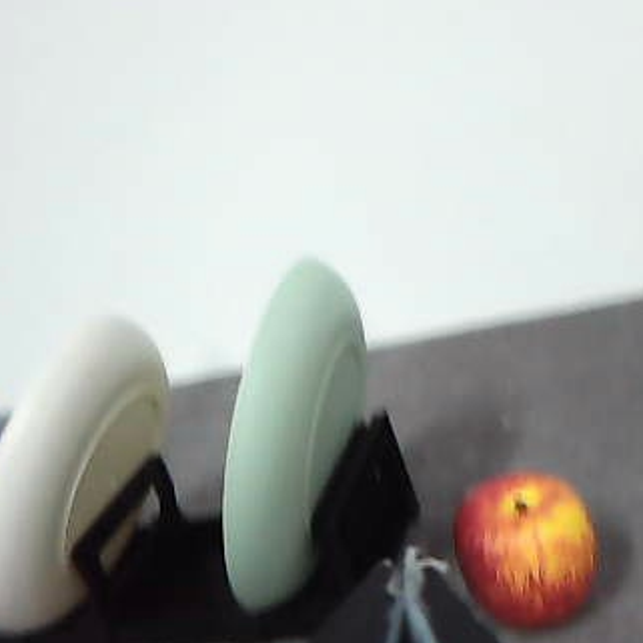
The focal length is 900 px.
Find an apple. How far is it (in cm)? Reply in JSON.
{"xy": [525, 549], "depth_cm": 42.5}
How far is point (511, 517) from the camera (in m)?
0.437
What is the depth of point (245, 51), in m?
0.733
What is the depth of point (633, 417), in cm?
60.6
